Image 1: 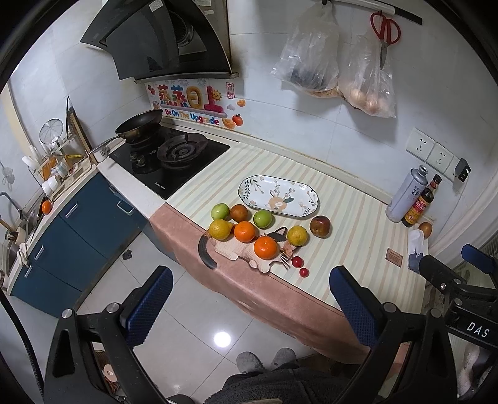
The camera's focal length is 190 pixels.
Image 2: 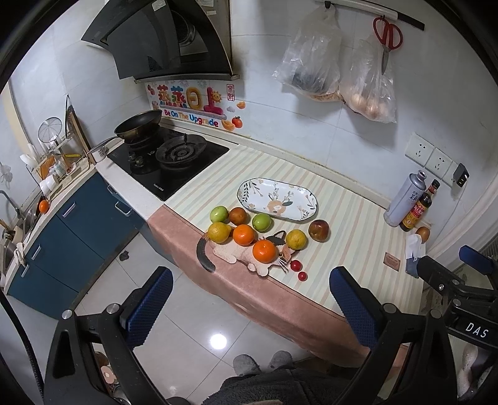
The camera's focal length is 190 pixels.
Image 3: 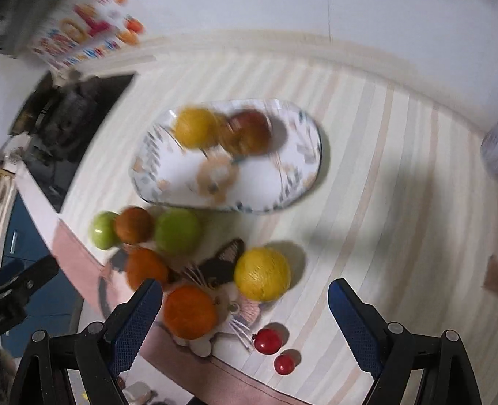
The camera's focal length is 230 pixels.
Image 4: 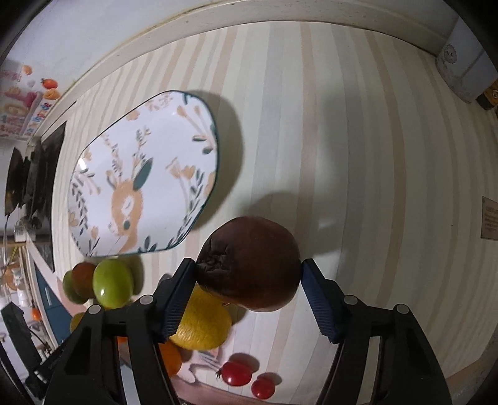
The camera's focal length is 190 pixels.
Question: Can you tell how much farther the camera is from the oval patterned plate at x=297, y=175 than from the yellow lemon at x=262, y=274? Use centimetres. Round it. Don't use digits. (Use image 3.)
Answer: six centimetres

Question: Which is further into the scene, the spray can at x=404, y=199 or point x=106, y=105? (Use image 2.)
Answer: point x=106, y=105

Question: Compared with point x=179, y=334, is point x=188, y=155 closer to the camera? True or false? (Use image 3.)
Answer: false

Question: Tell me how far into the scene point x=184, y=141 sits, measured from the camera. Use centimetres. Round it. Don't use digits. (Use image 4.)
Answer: seventeen centimetres

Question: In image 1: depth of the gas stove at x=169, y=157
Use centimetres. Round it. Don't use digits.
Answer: eighty-two centimetres

